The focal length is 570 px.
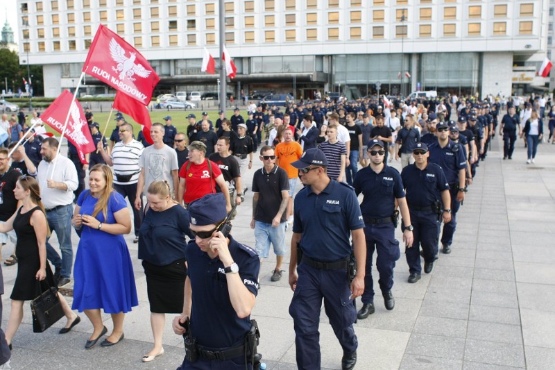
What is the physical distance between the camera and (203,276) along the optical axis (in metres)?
3.41

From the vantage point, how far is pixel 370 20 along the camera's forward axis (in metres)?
76.5

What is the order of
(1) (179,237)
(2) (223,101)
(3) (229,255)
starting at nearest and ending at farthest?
(3) (229,255) → (1) (179,237) → (2) (223,101)

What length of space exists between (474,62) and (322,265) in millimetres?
76976

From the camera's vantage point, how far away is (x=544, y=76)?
30.5m

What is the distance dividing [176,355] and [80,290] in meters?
1.13

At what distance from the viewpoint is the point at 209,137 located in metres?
14.1

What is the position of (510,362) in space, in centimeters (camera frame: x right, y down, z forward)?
(210, 160, 517)

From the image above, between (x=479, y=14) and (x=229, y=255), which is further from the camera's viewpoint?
(x=479, y=14)

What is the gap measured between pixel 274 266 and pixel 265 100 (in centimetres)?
5087

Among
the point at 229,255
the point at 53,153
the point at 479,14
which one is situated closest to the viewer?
the point at 229,255

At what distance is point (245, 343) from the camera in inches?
136

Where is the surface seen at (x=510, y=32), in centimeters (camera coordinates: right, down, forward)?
(2928, -1911, 7205)

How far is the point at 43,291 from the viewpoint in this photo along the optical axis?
5684 mm

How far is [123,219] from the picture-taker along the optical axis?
5551mm

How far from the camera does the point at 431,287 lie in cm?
733

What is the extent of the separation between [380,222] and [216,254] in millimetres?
3347

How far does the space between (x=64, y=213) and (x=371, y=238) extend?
4.08 m

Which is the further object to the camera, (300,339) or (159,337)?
(159,337)

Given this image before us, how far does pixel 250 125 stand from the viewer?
74.5 feet

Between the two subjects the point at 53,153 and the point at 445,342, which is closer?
the point at 445,342

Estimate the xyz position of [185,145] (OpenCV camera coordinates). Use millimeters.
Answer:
(-1650, -709, 10214)

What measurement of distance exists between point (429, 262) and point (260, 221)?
7.99 feet
